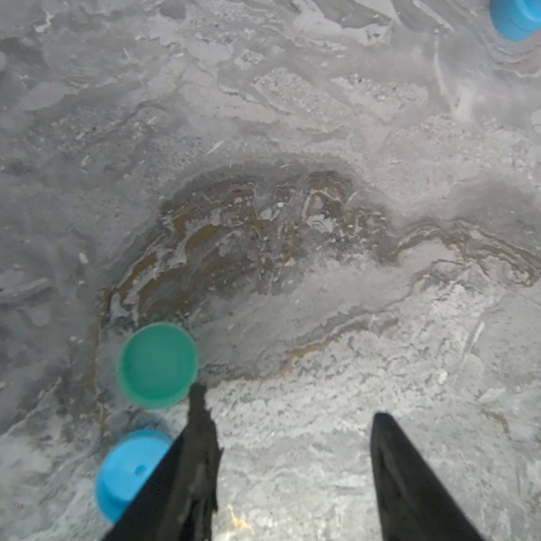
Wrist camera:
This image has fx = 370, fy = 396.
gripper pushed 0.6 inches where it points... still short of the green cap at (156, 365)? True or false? true
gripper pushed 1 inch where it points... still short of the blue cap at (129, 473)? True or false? false
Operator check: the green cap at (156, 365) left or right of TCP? left
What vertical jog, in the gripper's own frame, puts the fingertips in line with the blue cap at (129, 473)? 1.4 inches down
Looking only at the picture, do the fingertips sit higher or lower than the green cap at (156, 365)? lower
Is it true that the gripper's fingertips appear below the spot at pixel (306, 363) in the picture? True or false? true
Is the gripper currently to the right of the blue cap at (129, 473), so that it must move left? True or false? true
